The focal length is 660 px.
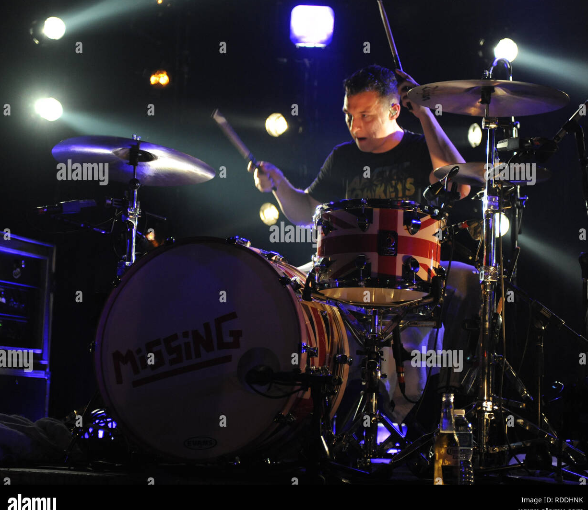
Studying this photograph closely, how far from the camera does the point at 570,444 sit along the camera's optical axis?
3624 mm

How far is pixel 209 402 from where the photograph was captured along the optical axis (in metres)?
2.67

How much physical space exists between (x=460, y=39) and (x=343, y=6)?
999 millimetres

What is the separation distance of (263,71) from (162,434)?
3751mm

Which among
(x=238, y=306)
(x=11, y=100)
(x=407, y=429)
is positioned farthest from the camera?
(x=11, y=100)

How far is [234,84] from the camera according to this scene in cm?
565

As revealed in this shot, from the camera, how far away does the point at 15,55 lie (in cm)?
489

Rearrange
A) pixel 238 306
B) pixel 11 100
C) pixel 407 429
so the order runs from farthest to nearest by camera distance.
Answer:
pixel 11 100 > pixel 407 429 > pixel 238 306

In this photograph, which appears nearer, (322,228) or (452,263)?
(322,228)

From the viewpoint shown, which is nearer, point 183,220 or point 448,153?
point 448,153

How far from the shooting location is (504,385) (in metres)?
4.10

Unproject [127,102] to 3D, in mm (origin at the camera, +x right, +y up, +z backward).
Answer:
(-1377, 1264, -5429)

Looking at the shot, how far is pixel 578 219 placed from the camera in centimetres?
487

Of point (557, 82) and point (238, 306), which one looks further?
point (557, 82)

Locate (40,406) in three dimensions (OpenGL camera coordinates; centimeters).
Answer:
(-184, -110, -477)

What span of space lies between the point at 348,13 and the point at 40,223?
300 centimetres

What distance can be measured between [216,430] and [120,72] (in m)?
3.73

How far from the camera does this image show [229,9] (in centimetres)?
562

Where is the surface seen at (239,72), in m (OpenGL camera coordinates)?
(-0.47, 1.57, -5.65)

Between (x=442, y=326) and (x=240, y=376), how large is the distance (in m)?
1.69

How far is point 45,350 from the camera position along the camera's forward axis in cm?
490

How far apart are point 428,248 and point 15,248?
10.3 feet

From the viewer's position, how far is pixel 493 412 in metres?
2.93
